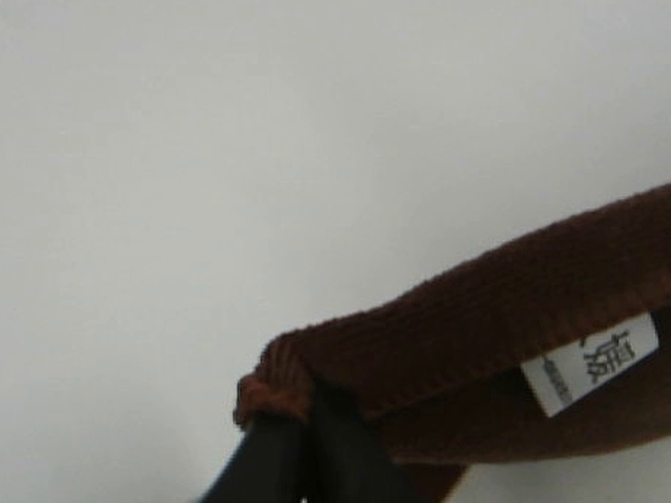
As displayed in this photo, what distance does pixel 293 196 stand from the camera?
494 mm

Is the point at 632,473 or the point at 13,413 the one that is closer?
the point at 632,473

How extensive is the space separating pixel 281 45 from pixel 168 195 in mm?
152

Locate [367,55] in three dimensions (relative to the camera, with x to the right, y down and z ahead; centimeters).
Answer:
(2.4, -14.5, 53.6)

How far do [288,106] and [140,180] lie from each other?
0.126 meters

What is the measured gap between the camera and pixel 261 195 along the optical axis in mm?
501

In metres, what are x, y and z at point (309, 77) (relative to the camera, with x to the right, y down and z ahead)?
(-0.020, -0.131, 0.543)

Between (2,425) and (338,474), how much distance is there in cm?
44.9

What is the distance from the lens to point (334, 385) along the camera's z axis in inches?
4.64

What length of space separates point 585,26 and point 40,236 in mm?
419

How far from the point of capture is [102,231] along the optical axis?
52.7 cm

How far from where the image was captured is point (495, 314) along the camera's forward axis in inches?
4.99

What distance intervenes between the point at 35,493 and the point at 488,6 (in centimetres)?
44.7

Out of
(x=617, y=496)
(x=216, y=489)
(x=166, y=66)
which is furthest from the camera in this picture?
(x=166, y=66)

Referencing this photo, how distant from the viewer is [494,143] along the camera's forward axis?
1.533ft

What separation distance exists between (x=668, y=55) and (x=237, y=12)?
330 mm

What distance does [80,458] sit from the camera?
442mm

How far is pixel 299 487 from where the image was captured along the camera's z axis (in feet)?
0.311

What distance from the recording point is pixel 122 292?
494 millimetres

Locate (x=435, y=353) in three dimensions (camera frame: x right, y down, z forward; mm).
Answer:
(17, 18, 124)

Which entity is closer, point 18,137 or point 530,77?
point 530,77

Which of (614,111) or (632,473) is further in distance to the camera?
(614,111)

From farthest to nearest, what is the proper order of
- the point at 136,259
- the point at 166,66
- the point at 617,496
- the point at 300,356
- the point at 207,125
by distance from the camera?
the point at 166,66, the point at 207,125, the point at 136,259, the point at 617,496, the point at 300,356
